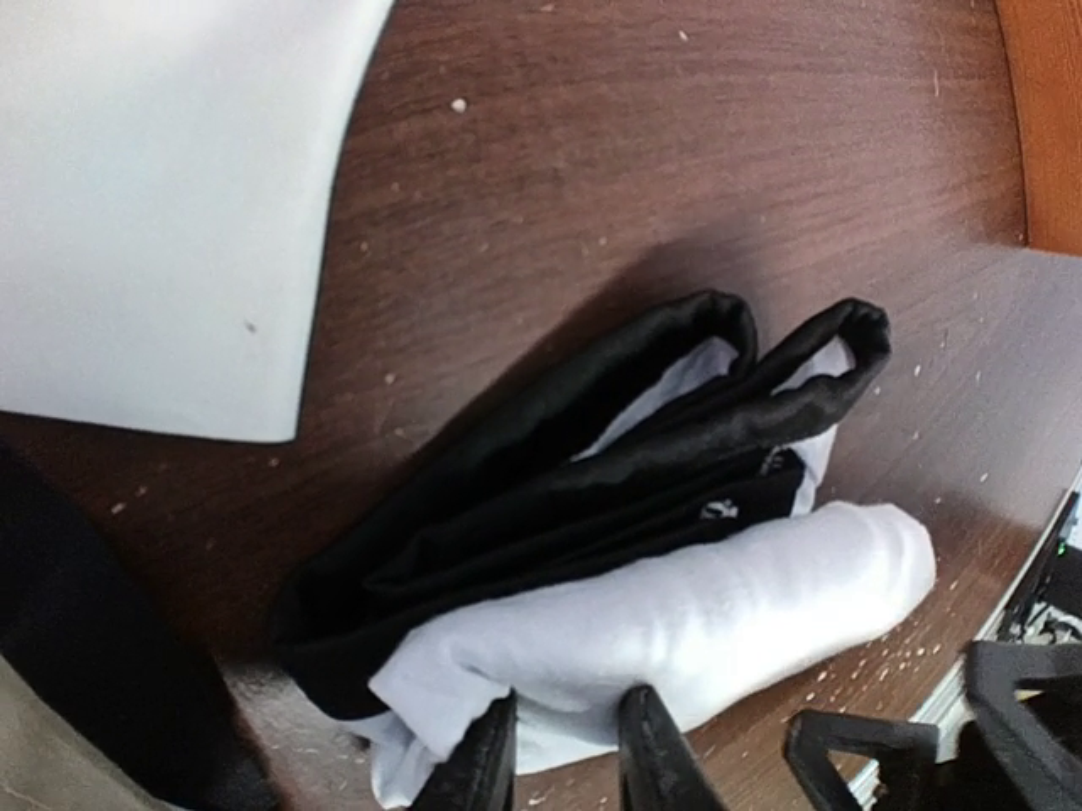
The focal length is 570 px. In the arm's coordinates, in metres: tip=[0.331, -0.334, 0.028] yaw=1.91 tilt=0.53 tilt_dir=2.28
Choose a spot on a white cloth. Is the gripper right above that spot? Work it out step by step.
White cloth: pixel (707, 624)
Going straight down, the gripper lands at: (562, 713)
Offset right in the picture ≈ 0.018 m
Offset up in the picture ≈ 0.022 m
Picture right, in the arm's axes = (cos(yaw), sin(yaw)) = (cos(1.91), sin(1.91)) = (-0.333, 0.943)
Picture up, in the arm's axes = (-sin(yaw), cos(yaw)) = (-0.943, -0.333)
Move = offset right × picture right + offset up × picture up = 0.018 × (-0.333, 0.943) + 0.022 × (-0.943, -0.333) = (-0.027, 0.010) m
Goal = tip + move = (0.331, -0.334) + (-0.027, 0.010) = (0.304, -0.324) m
Length of the move = √((-0.027)² + 0.010²) = 0.029 m
Lined up (within 0.02 m)? 0.029 ≥ 0.02, so no
